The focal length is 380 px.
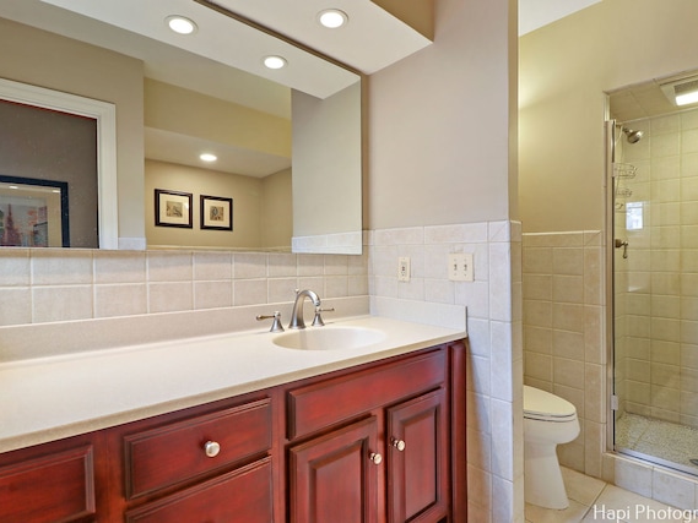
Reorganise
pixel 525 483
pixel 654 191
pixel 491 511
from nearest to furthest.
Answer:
pixel 491 511, pixel 525 483, pixel 654 191

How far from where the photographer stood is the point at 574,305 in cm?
203

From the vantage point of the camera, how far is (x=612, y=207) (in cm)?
195

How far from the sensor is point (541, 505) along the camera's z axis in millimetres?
1718

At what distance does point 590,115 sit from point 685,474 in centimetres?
177

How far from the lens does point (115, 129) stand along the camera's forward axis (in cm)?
125

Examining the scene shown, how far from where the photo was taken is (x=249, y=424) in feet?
2.92

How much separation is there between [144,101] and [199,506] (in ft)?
4.14

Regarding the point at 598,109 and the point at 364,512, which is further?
the point at 598,109

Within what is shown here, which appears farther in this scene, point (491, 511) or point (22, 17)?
point (491, 511)

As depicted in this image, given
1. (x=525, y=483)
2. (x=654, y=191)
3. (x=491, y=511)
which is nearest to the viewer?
(x=491, y=511)

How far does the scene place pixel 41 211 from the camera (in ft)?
3.63

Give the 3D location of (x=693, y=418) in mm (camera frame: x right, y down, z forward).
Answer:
(1935, 882, 2128)

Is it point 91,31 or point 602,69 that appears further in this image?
point 602,69

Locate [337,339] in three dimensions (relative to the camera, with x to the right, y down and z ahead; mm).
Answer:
(-47, 333, 1591)

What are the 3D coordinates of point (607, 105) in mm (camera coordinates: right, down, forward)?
(1335, -804, 1952)

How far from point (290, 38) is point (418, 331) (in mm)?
1300

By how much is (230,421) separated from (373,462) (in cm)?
52

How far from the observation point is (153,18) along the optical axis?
128 cm

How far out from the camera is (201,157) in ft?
4.64

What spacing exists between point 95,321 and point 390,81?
1548 millimetres

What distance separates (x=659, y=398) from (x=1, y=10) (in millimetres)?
3453

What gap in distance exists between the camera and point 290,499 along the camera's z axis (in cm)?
97
